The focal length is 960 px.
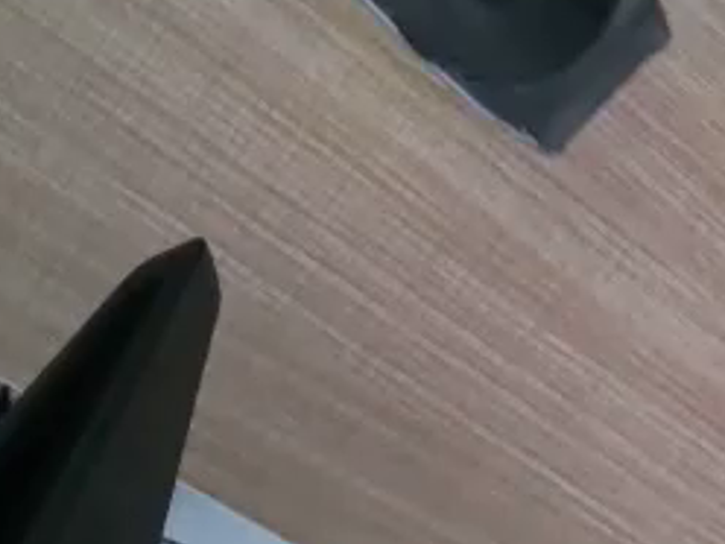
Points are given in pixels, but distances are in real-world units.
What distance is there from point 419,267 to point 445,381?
34 millimetres

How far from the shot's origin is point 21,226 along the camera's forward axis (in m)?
0.256

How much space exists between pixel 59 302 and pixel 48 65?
0.060 m

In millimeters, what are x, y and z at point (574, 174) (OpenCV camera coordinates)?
(56, -26, 247)

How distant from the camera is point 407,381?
26.4 centimetres

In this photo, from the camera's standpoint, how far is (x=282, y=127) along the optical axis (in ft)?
0.811

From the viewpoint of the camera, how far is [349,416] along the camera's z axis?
0.268 meters

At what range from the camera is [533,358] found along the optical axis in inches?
10.29

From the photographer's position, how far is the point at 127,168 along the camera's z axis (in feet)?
0.824

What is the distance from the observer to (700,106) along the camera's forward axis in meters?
0.242

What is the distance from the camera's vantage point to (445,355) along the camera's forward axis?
0.860 feet

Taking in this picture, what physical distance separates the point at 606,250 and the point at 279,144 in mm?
90

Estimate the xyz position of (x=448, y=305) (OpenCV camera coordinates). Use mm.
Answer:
(24, 9, 258)

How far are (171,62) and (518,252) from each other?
0.325 ft

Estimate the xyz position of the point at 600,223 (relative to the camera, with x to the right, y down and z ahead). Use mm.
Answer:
(64, -13, 251)

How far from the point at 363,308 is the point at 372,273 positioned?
0.010 m

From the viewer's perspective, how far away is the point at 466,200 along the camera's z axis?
0.251 m

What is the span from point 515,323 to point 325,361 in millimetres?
53
